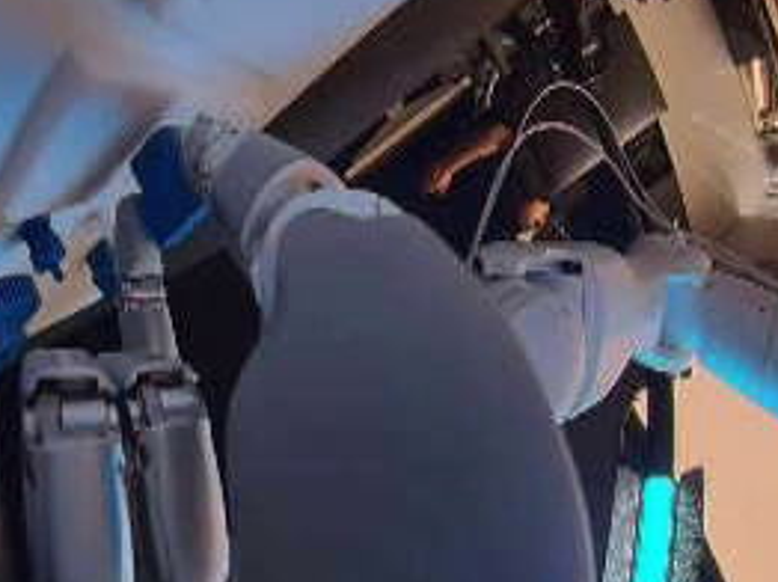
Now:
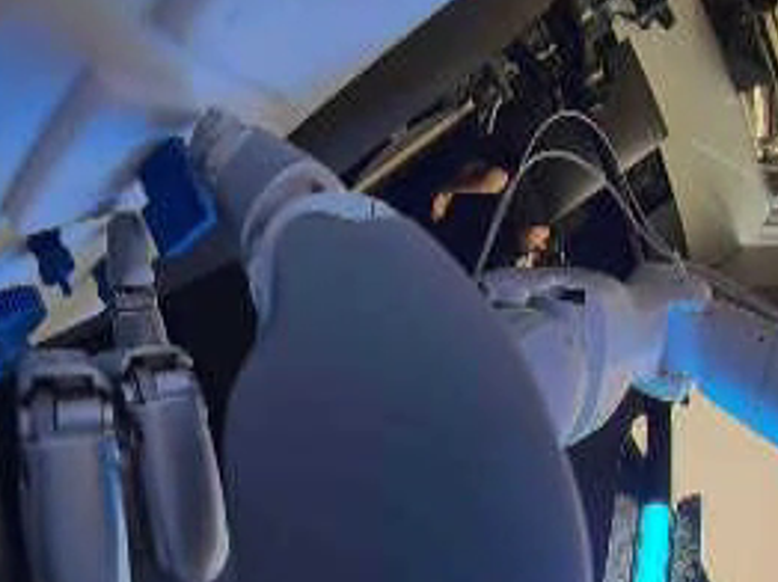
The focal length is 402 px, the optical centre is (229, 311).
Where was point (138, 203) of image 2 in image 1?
[128, 188]
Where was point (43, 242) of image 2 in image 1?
[33, 228]
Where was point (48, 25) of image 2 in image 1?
[26, 12]
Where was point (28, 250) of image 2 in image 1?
[19, 238]
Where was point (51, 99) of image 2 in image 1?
[34, 85]
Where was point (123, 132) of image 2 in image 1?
[107, 114]
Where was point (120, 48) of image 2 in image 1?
[99, 31]
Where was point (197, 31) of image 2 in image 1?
[174, 9]
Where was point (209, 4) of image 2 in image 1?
out of view
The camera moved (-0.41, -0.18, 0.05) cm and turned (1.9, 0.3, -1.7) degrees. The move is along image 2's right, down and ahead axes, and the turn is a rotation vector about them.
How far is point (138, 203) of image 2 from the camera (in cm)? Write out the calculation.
In image 1: (128, 188)
Lens distortion: too large to triangulate
Depth ≈ 15.0 cm
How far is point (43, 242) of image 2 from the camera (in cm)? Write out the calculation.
In image 1: (33, 228)
Lens distortion: too large to triangulate
Depth ≈ 13.9 cm
